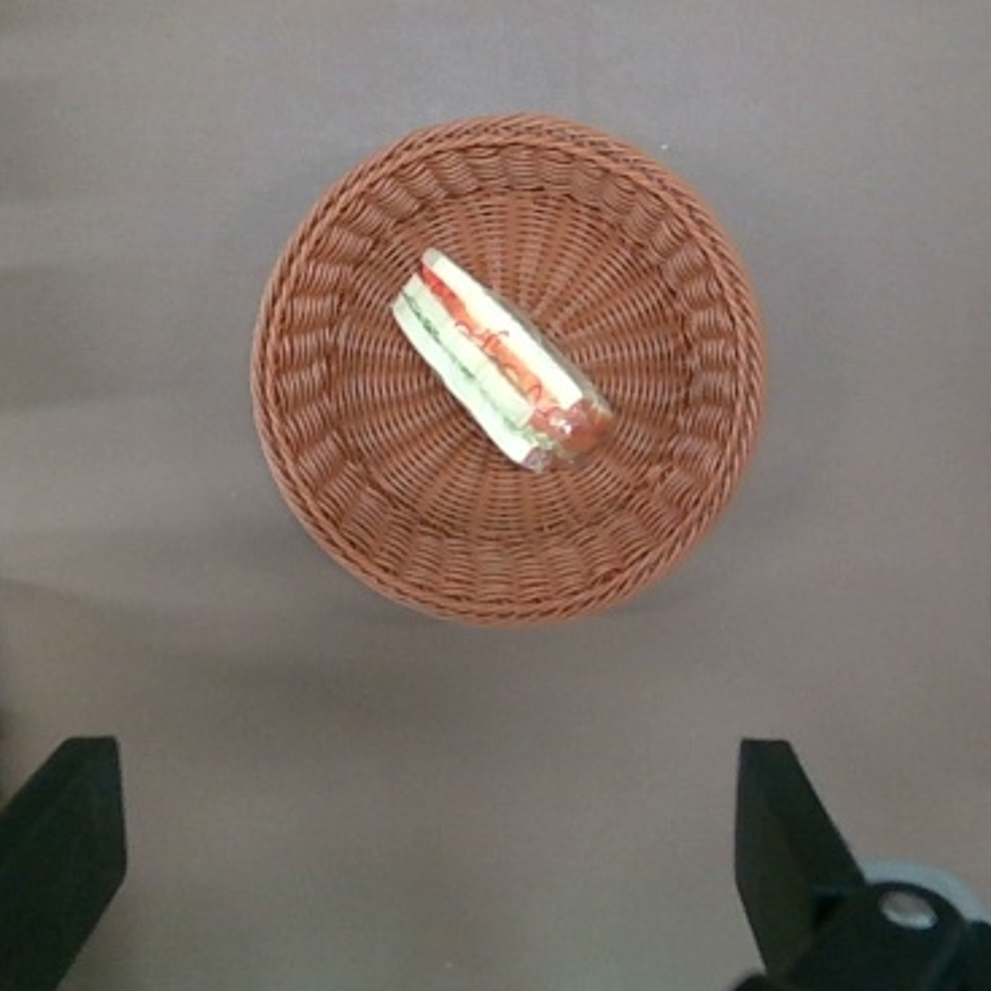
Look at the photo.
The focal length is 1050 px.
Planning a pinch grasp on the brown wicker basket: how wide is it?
Roughly 273mm
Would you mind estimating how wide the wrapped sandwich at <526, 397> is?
Roughly 56mm
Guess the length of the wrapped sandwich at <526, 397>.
Roughly 135mm
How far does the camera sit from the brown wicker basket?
Roughly 600mm
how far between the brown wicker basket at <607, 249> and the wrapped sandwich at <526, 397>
Roughly 111mm
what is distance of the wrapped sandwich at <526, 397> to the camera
Roughly 547mm
